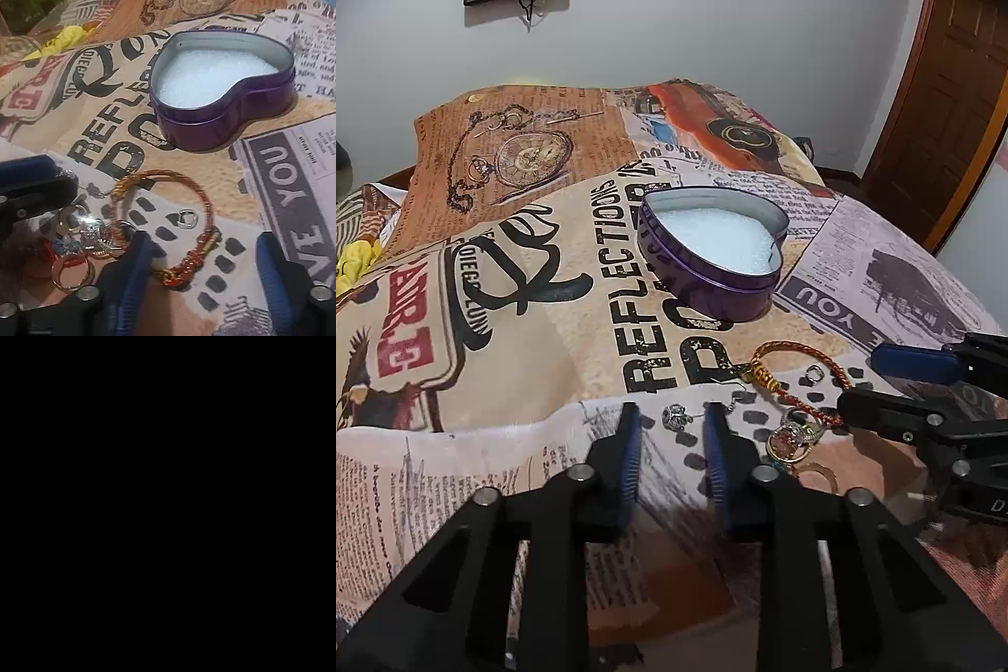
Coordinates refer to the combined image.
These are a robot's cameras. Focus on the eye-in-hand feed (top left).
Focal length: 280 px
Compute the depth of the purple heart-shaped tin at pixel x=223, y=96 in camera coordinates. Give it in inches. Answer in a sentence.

The purple heart-shaped tin at pixel x=223, y=96 is at a depth of 6.2 inches.

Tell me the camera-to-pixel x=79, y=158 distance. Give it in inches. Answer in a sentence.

The distance between the lens and pixel x=79, y=158 is 7.3 inches.

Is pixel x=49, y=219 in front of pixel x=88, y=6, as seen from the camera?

Yes

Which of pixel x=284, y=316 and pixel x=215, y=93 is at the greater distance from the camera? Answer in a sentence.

Between pixel x=284, y=316 and pixel x=215, y=93, the more distant from the lens is pixel x=215, y=93.

